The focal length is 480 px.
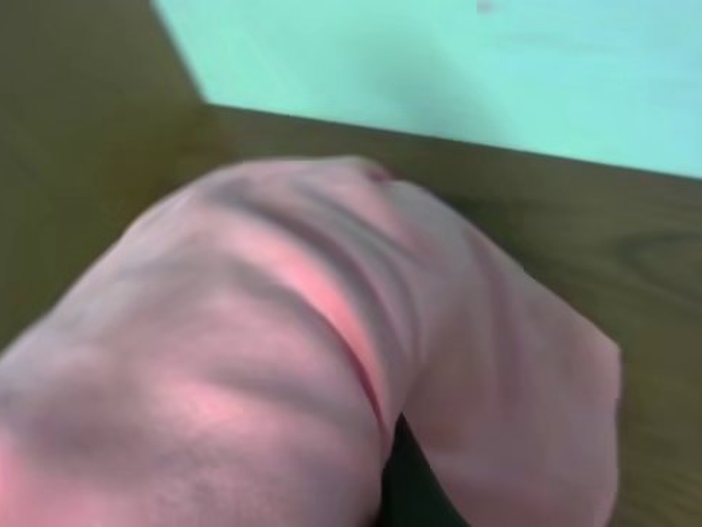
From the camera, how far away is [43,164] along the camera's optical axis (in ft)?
1.444

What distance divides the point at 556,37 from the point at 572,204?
0.547 ft

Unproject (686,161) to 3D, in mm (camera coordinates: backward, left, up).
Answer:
(-470, -329, 100)

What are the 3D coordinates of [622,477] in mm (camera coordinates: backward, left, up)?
(-375, -213, -169)

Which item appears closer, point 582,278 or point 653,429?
point 653,429

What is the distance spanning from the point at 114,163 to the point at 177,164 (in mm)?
91

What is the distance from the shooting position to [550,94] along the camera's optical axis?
1.495ft

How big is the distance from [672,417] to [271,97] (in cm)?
53.4

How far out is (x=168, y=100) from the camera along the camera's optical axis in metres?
0.575

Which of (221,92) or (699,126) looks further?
(221,92)

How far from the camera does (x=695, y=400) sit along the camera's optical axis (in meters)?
0.394

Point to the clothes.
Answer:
(306,352)

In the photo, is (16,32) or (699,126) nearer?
(16,32)

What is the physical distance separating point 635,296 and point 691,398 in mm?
95

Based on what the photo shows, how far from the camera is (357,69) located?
0.507 meters

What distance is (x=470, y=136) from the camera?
1.769 ft

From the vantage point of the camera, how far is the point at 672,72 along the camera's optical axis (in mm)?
397

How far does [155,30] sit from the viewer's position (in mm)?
538
